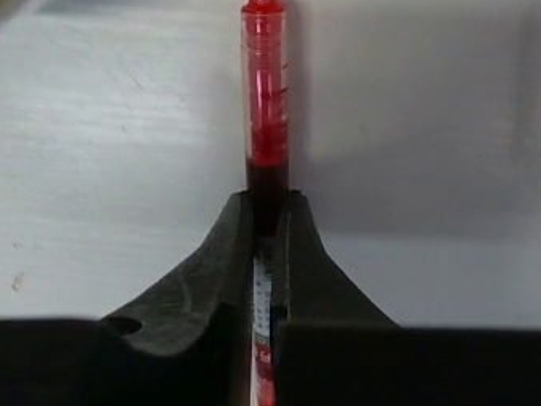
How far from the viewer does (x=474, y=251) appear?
155 millimetres

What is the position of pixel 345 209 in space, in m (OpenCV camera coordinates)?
(0.018, 0.001, 0.152)

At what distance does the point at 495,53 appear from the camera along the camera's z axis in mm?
130

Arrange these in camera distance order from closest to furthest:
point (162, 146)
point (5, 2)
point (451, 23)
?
point (5, 2) → point (451, 23) → point (162, 146)

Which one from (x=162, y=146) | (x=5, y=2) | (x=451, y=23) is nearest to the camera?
(x=5, y=2)

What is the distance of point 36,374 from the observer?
3.4 centimetres

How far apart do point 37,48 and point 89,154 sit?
0.089 feet

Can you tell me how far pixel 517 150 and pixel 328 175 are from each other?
0.04m

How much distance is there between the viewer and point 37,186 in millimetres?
156

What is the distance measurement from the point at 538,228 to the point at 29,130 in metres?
0.12

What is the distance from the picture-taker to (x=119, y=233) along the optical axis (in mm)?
161

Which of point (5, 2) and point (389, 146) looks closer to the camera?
point (5, 2)

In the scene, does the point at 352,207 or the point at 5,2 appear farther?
the point at 352,207

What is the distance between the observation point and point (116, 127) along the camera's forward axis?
0.15 meters

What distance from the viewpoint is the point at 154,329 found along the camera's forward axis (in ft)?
0.25

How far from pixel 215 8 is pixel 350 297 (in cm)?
7.1

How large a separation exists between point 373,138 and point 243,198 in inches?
1.27

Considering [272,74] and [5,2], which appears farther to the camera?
[272,74]

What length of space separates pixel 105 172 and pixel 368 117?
0.209 feet

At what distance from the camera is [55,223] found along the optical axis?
0.528 ft

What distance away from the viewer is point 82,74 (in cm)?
14.0

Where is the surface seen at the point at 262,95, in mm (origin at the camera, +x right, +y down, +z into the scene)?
(-2, -23, 131)

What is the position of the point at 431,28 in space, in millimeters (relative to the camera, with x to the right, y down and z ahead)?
(34, -37, 128)
